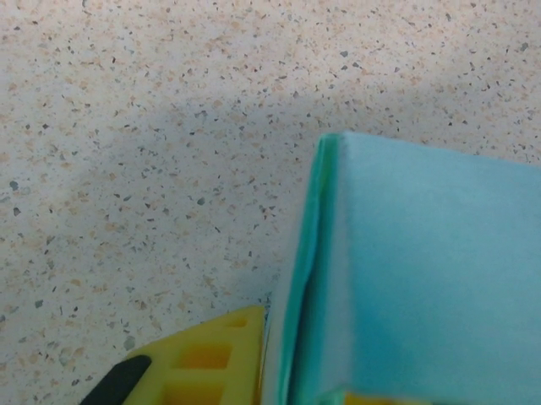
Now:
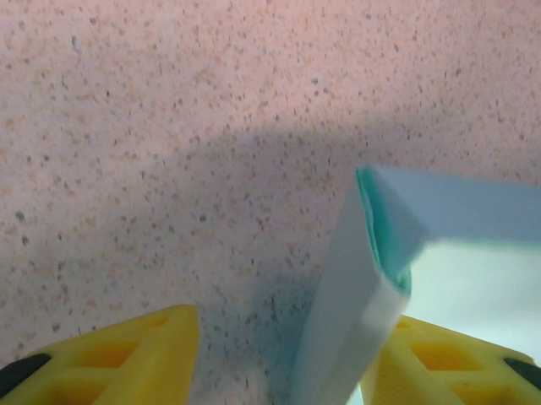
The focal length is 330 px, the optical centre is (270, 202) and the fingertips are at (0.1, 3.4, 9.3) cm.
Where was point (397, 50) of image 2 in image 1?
[449, 19]
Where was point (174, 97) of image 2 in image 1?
[183, 66]
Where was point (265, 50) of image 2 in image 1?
[291, 16]
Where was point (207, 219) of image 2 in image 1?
[207, 203]
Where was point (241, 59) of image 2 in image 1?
[261, 26]
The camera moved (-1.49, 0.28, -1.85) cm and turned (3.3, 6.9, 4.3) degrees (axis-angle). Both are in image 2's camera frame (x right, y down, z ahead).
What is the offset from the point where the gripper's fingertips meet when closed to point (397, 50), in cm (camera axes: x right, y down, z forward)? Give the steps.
Same point in image 1: (449, 19)
Lens distortion: small
With the camera's turn undone = (449, 19) rotated by (-3.3, -6.9, -4.3) degrees = (384, 41)
Disparity in x = 384 − 397 = -13 px
Pixels from centre = 384 − 270 = 114 px
Depth = (focal length × move right − pixels from centre × move ahead) ÷ disparity = (330 × (-1.49) − 114 × (-1.85)) ÷ (-13) = (-491.7 − (-210.9)) ÷ (-13) = -280.8 ÷ (-13) = 21.6 cm
Right of the camera ≈ 8.4 cm
Down from the camera ≈ -10.1 cm
From the fingertips = (right, down, depth) − fingertips = (8.4, -10.1, 21.6) − (0.1, 3.4, 9.3) = (8.3, -13.5, 12.3) cm
Would closing now pinch that exact spot? no
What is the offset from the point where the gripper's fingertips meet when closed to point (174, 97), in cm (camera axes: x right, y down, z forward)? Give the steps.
Same point in image 1: (183, 66)
Lens distortion: small
With the camera's turn undone = (183, 66) rotated by (-3.3, -6.9, -4.3) degrees = (132, 91)
Disparity in x = 132 − 174 = -42 px
Pixels from centre = 132 − 270 = -138 px
Depth = (focal length × move right − pixels from centre × move ahead) ÷ disparity = (330 × (-1.49) − (-138) × (-1.85)) ÷ (-42) = (-491.7 − 255.3) ÷ (-42) = -747 ÷ (-42) = 17.8 cm
Right of the camera = (x − centre x) × depth ÷ focal length = (174 − 270) × 17.8 ÷ 330 = -5.2 cm
Down from the camera = (y − centre y) × depth ÷ focal length = (97 − 202) × 17.8 ÷ 330 = -5.7 cm
From the fingertips = (right, down, depth) − fingertips = (-5.2, -5.7, 17.8) − (0.1, 3.4, 9.3) = (-5.3, -9.1, 8.5) cm
Would closing now pinch that exact spot? no
